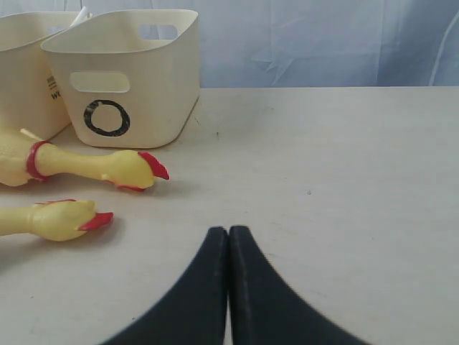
**What is the projected distance from the fingertips to the rubber chicken at x=59, y=221 along the approach direction? Answer in m. No need to be exact. Format: JSON**
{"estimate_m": 0.20}

**left shift needed to align gripper with the rubber chicken at x=59, y=221? Format: JSON**
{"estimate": true}

